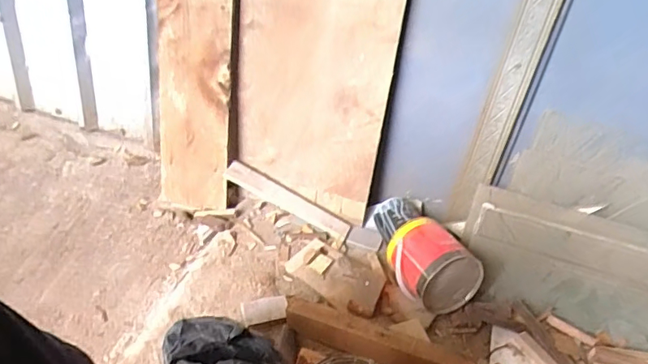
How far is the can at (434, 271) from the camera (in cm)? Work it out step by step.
Opposite edges: (395, 230), (469, 301)
Physical size ≈ 23.3 cm
Apparent size = sqrt((469 - 395)^2 + (301 - 230)^2) = 103 px
Focal length ≈ 500 px
Depth = focal length * physical size / apparent size = 500 * 23.3 / 103 = 113.1 cm
